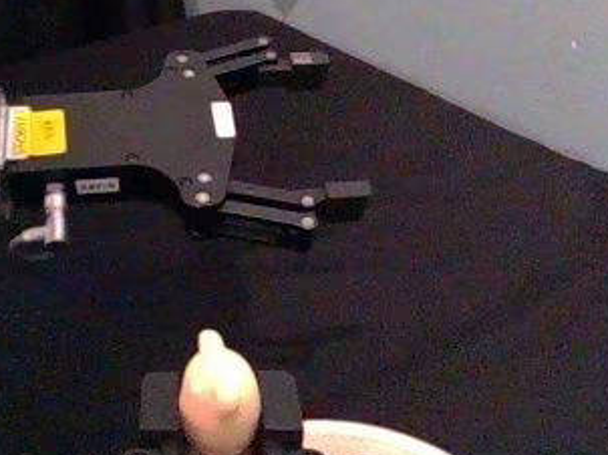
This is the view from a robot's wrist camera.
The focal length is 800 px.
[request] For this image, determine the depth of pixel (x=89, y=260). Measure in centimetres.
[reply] Maybe 47.6 cm.
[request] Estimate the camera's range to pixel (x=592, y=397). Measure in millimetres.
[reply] 386 mm, roughly.
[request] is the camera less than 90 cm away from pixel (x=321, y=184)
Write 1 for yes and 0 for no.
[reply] 1
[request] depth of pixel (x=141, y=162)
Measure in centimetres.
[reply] Roughly 31.4 cm.
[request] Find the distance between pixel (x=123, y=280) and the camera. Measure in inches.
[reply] Roughly 18.1 in.
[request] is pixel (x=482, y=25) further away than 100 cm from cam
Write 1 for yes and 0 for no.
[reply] 0
